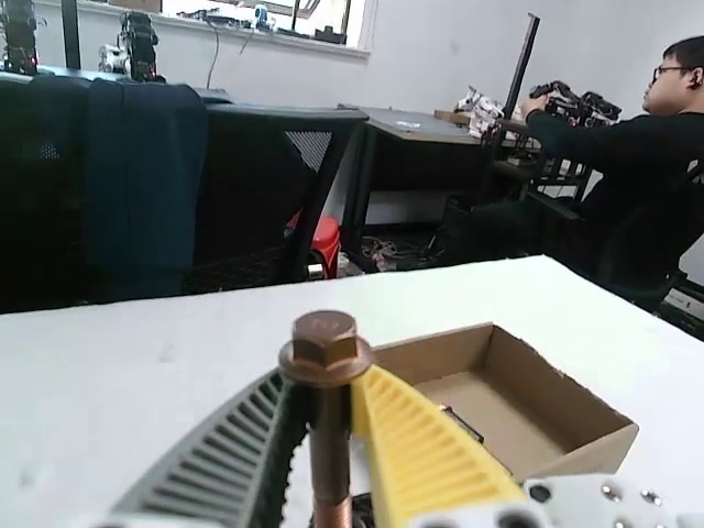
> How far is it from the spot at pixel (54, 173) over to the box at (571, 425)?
53.2 cm
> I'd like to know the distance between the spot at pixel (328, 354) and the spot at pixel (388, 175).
198.4 cm
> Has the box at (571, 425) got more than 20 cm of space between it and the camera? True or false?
True
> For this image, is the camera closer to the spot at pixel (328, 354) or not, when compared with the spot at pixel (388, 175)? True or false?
True
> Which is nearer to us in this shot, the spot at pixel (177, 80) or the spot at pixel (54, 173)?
The spot at pixel (54, 173)
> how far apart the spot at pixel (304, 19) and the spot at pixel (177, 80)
54.3 cm
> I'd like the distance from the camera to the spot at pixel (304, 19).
191.3 cm
